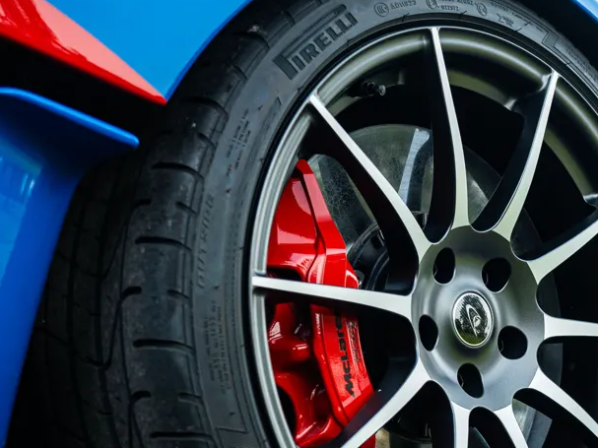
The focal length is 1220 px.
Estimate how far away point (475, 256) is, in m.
1.180
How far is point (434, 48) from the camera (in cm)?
114.5
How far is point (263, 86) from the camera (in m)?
1.009
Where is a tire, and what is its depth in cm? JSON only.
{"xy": [215, 409], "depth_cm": 93.9}
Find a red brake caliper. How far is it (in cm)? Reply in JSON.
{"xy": [320, 342], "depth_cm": 111.8}
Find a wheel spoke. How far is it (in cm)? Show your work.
Position in the image: (445, 148)
Edges: (437, 27), (450, 229)
Size in the image = √((450 − 437)² + (229 − 27)²) = 202 px
Physical size ≈ 19.0 cm
Depth = focal length × physical size / size in the image = 1220 × 19.0 / 202 = 114.8 cm
